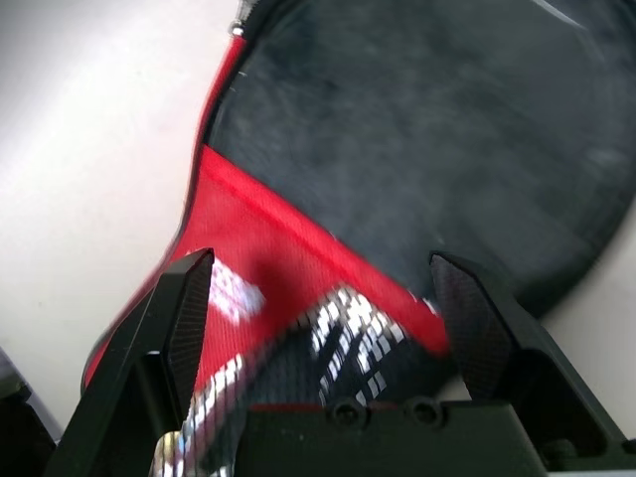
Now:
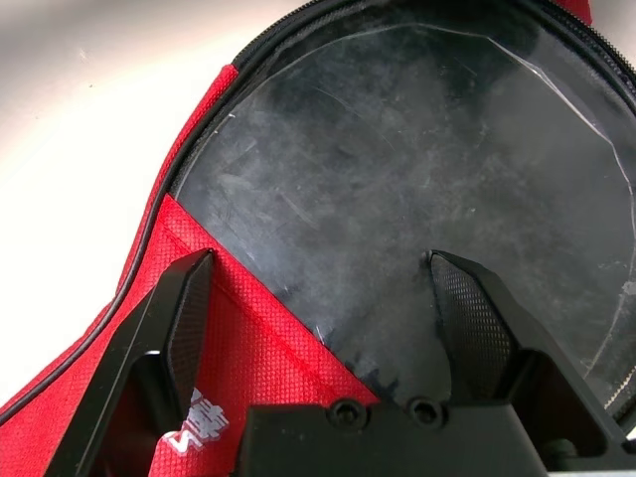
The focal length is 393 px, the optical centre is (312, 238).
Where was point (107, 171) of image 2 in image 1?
[160, 139]
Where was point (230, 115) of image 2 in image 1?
[243, 74]
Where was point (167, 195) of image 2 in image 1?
[205, 147]
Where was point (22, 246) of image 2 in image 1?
[111, 206]
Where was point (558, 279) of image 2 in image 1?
[540, 157]
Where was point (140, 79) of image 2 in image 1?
[173, 65]
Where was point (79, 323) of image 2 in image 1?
[159, 254]
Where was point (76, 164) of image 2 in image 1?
[137, 139]
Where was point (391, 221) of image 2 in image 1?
[383, 133]
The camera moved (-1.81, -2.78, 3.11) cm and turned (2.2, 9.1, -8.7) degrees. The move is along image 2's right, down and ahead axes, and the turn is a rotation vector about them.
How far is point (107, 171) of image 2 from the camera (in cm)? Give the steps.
Match in image 1: (160, 139)
Lens distortion: small
With the camera's turn undone = (160, 139) rotated by (-2.2, -9.1, 8.7) degrees = (103, 120)
Disparity in y = 120 - 171 = -51 px
Pixels from centre = 120 - 238 = -118 px
Depth = (focal length · move down - pixels from centre · move ahead) / disparity = (393 · (-2.78) - (-118) · 3.11) / (-51) = (-1092.54 - (-366.98)) / (-51) = -725.56 / (-51) = 14.2 cm
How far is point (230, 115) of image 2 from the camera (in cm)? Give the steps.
Match in image 1: (243, 74)
Lens distortion: small
With the camera's turn undone = (243, 74) rotated by (-2.2, -9.1, 8.7) degrees = (204, 72)
Disparity in y = 72 - 115 = -43 px
Pixels from centre = 72 - 238 = -166 px
Depth = (focal length · move down - pixels from centre · move ahead) / disparity = (393 · (-2.78) - (-166) · 3.11) / (-43) = (-1092.54 - (-516.26)) / (-43) = -576.28 / (-43) = 13.4 cm
